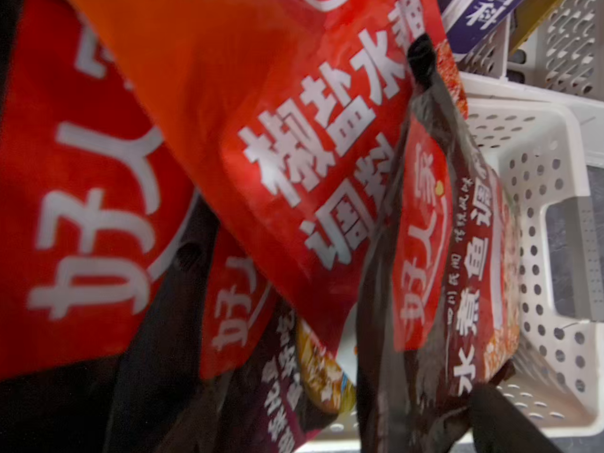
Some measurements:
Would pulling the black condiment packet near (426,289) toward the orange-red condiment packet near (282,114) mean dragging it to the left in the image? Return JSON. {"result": "yes"}
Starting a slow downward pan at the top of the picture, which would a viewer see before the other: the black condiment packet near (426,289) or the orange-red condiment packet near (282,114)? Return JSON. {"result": "the orange-red condiment packet"}
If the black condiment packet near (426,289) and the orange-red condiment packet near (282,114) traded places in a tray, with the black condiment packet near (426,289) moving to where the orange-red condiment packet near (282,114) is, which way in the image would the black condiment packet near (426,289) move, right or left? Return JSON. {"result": "left"}
